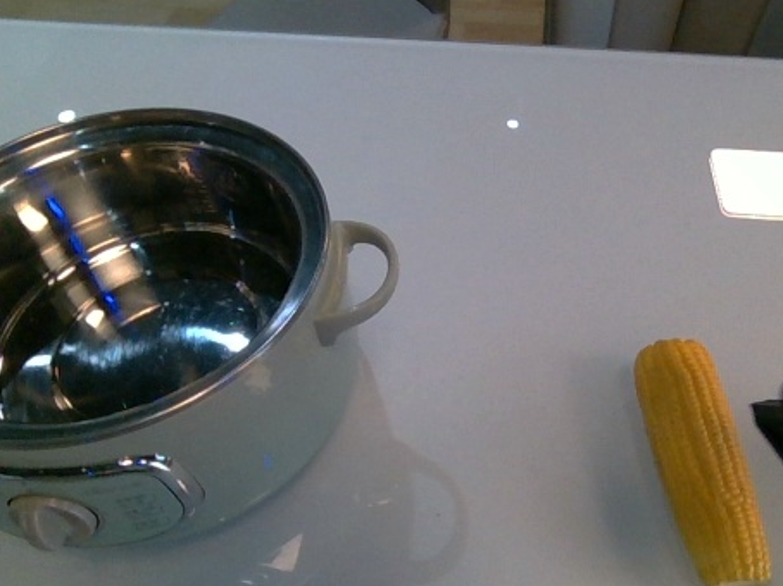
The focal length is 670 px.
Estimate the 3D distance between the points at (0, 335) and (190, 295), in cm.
11.8
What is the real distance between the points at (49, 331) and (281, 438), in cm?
19.4
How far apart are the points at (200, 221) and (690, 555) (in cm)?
35.8
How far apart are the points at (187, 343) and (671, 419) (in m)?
0.307
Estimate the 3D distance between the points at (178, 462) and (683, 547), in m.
0.280
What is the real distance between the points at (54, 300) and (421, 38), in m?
1.032
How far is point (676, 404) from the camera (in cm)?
41.4
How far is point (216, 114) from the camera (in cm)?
40.7
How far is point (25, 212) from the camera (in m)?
0.390
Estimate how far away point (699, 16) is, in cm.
109.2
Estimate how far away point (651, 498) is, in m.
0.428
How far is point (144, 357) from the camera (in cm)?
41.9
